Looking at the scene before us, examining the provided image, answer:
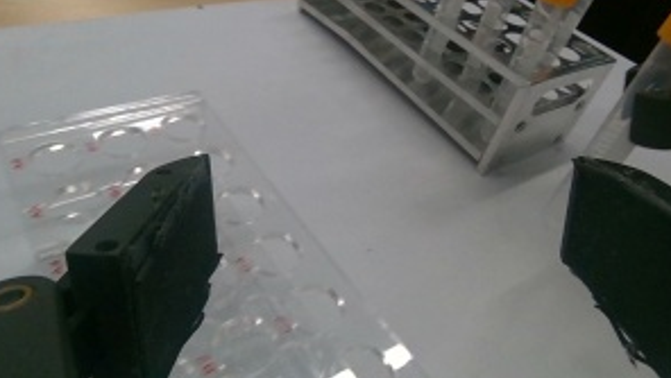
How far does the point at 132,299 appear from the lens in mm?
66

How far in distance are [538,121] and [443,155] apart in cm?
6.6

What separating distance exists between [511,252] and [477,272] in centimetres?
3.1

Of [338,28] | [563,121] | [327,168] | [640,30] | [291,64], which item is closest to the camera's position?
[327,168]

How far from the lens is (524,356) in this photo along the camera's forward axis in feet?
0.776

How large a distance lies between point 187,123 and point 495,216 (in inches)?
7.67

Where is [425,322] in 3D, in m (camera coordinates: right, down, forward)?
(0.043, 0.065, 0.239)

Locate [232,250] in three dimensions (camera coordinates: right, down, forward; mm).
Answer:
(-33, 20, 161)

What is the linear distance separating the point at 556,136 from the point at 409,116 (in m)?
0.110

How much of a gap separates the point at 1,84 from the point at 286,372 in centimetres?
28.1

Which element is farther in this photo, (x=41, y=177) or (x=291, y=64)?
(x=291, y=64)

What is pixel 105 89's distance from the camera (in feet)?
1.051

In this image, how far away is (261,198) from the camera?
0.589 feet

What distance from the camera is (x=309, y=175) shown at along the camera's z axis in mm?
299

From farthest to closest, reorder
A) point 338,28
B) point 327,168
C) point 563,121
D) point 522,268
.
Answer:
point 338,28
point 563,121
point 327,168
point 522,268

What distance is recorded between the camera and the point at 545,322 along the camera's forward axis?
0.253 metres

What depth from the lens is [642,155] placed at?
1.296 ft

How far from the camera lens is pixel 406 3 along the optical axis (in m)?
0.343

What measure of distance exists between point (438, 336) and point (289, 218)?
0.107m

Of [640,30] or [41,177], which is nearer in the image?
[41,177]

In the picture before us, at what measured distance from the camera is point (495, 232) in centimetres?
29.5

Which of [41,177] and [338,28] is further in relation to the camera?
[338,28]

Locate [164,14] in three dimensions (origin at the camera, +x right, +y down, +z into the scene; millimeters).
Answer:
(-141, -145, 404)
